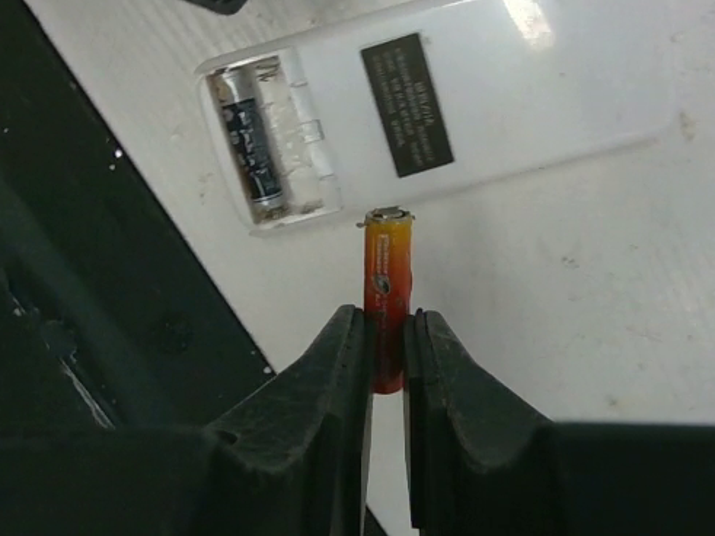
1. How much extra distance from the camera does point (650, 58) have compared with point (299, 410)?
7.7 centimeters
2. How much extra distance from the camera does point (587, 252) have compared with point (612, 131)?
3.1 centimeters
3. Depth to point (200, 386), please.
22.9 centimeters
4. Estimate the real-world distance between point (125, 185) and point (587, 252).
15.1 centimeters
5. Please compute the straight-line distance between point (200, 386) and point (299, 410).
15.2 centimeters
6. If I'm looking through this camera, how far away is point (61, 338)?
22.6 centimeters
7. Not the pixel distance, the real one: how far is point (650, 58) from point (61, 338)?
20.8 centimeters
8. How far is point (125, 185) from where the picture was taken?
20.8 centimeters
